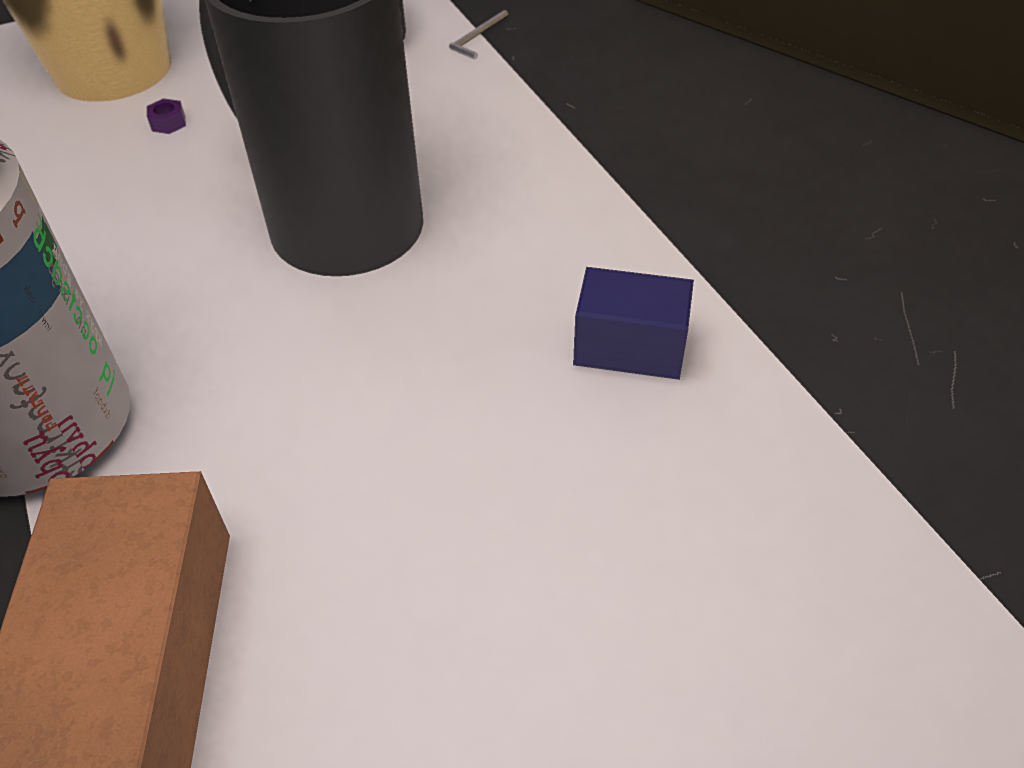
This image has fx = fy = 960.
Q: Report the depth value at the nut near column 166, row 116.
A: 17.8 in.
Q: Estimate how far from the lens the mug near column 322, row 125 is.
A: 13.2 in.
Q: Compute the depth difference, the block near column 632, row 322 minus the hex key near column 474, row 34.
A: -7.0 in.
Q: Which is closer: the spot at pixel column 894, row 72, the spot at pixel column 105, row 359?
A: The spot at pixel column 105, row 359.
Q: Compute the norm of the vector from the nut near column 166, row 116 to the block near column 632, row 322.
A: 10.2 in.
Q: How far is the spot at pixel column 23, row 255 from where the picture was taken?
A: 10.5 in.
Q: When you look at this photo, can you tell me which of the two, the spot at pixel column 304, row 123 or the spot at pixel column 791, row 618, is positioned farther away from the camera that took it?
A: The spot at pixel column 304, row 123.
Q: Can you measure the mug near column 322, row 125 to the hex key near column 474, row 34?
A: 7.9 in.
